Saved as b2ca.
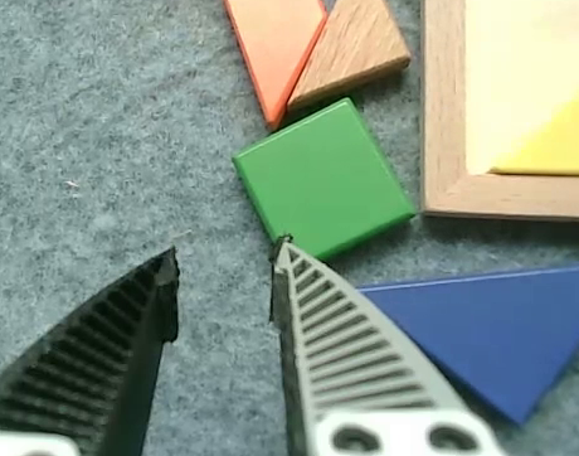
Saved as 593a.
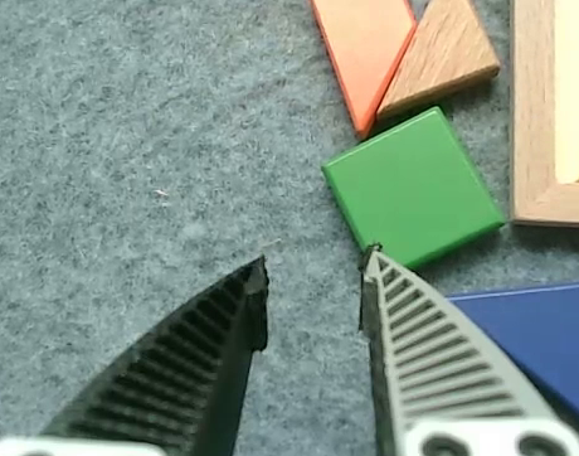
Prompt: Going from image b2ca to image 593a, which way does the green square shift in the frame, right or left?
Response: right

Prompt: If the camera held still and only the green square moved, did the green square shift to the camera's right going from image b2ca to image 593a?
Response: yes

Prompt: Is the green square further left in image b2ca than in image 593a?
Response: yes

